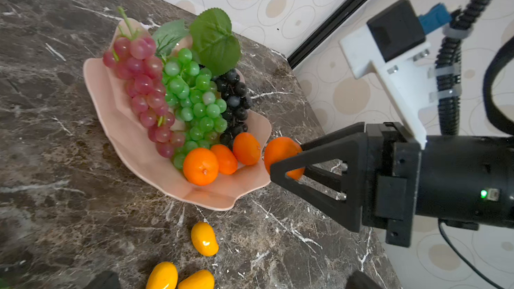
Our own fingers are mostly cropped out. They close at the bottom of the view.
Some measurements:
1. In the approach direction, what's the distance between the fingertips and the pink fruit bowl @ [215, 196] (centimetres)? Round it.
15 centimetres
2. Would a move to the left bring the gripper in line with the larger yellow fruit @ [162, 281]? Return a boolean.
True
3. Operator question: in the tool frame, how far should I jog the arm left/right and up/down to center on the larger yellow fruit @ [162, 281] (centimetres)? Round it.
Left 6 centimetres / down 11 centimetres
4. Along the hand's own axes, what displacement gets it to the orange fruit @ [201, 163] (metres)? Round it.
Left 0.03 metres / down 0.04 metres / forward 0.17 metres
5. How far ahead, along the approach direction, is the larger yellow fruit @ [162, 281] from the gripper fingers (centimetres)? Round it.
8 centimetres
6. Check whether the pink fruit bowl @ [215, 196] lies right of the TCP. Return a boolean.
False
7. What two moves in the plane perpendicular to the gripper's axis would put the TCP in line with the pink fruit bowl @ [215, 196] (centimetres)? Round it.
Left 2 centimetres / down 7 centimetres
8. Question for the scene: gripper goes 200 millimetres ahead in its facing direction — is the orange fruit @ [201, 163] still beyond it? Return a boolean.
False
